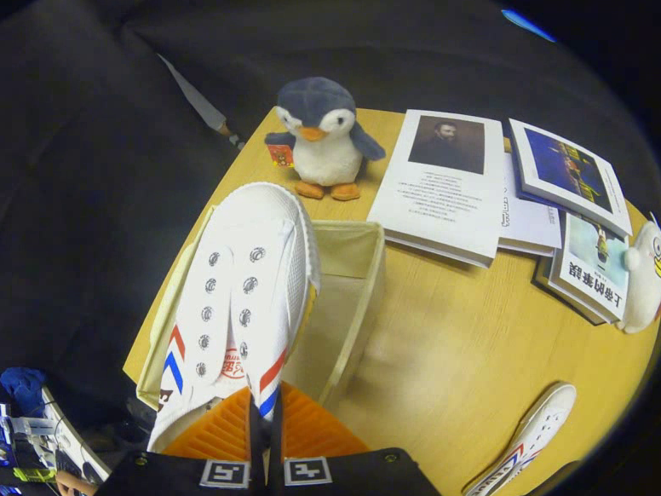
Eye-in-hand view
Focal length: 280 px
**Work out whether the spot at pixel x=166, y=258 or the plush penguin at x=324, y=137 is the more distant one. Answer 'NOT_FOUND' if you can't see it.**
The spot at pixel x=166, y=258.

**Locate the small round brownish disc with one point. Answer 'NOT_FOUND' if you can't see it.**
NOT_FOUND

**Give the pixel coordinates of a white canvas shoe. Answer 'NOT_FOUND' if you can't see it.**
x=240, y=300

